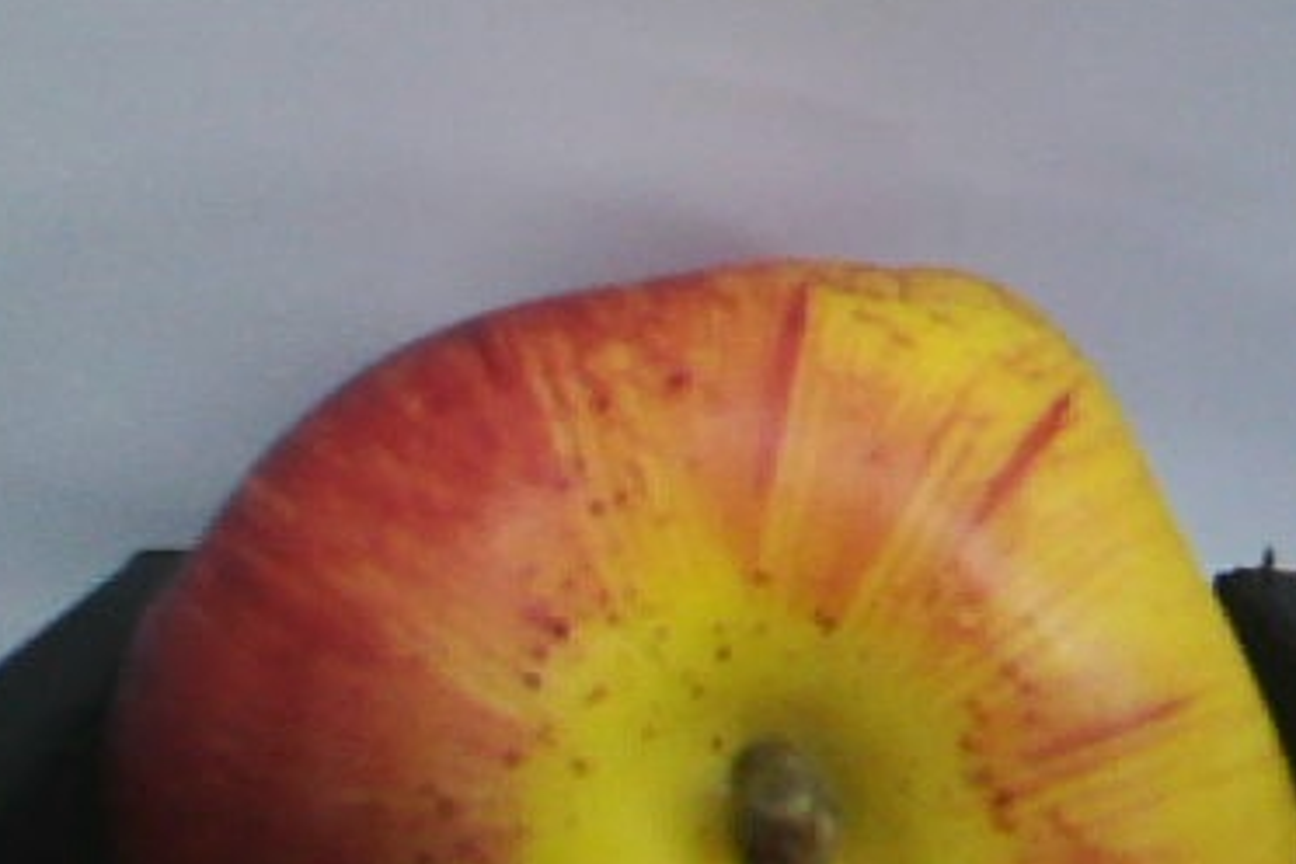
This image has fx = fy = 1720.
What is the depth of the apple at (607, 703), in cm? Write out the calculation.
True size ≈ 6.3 cm
Endpoints: (116, 703), (1259, 703)
Apparent size = 1259 - 116 = 1143 px
Distance from the camera = focal length * true size / apparent size = 1720 * 6.3 / 1143 = 9.5 cm
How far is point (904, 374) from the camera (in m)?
0.098
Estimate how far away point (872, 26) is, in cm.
14.5
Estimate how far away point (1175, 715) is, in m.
0.093
